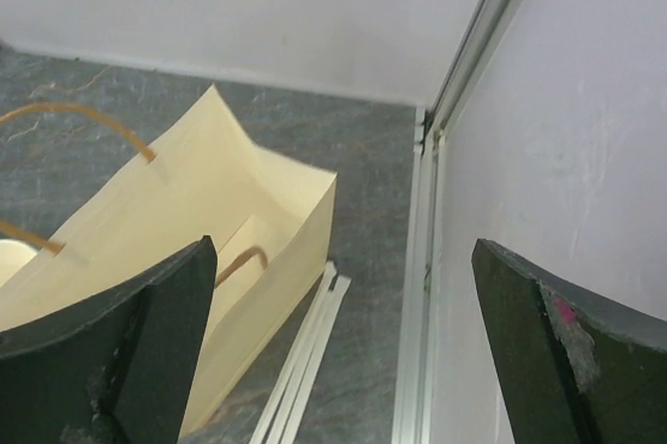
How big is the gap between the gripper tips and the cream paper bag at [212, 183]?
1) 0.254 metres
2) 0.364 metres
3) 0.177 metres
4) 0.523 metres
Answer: 1
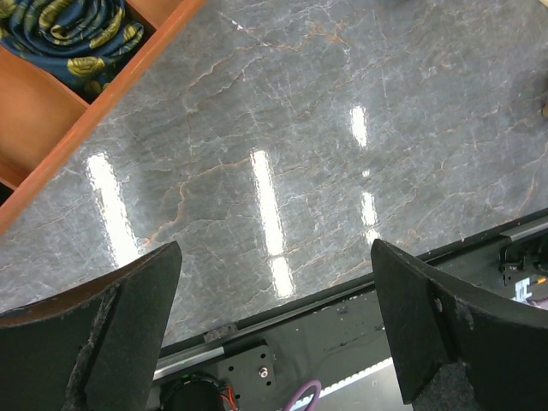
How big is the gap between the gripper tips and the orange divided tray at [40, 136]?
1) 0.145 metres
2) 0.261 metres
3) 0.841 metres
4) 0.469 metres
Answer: 2
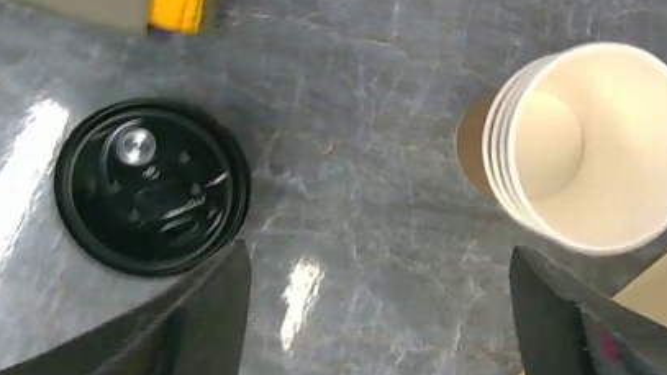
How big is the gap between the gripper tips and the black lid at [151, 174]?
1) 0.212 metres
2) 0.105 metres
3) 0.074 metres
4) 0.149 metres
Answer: 1
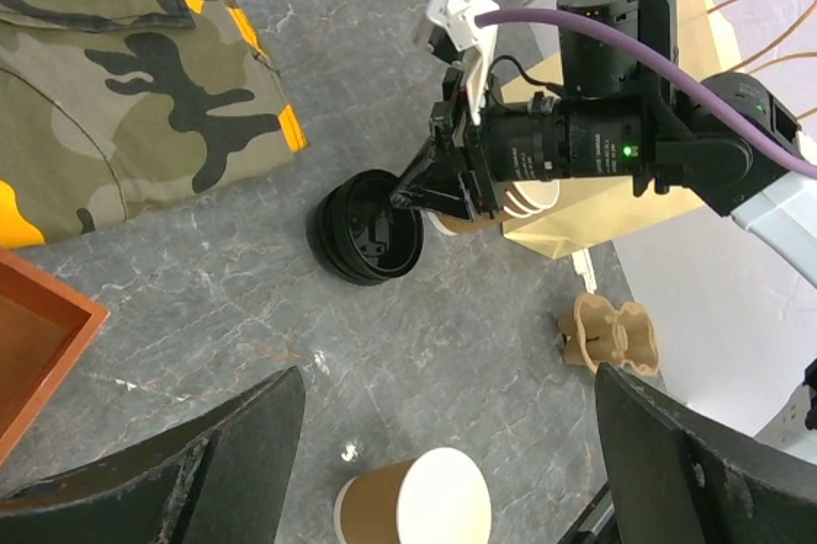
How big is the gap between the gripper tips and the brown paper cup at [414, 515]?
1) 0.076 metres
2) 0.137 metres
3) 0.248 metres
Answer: 3
